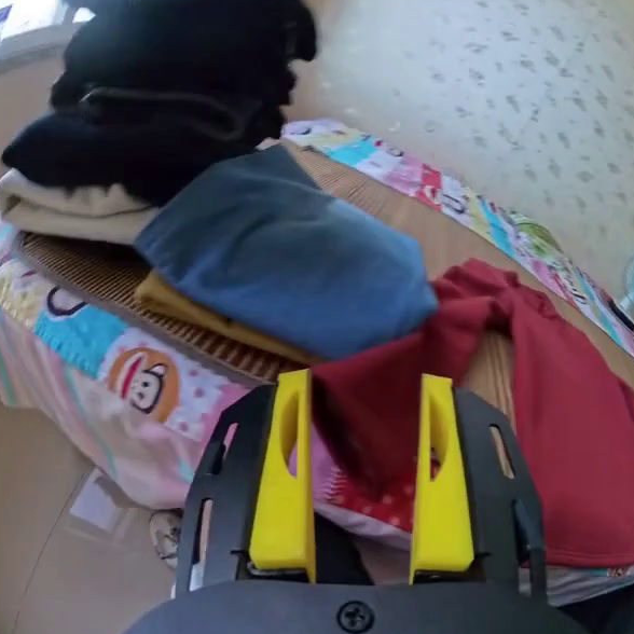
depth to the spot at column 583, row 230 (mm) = 1397
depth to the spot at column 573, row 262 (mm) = 1515
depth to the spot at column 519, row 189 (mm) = 1468
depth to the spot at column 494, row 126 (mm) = 1344
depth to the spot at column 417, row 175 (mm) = 1305
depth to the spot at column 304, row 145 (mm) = 1044
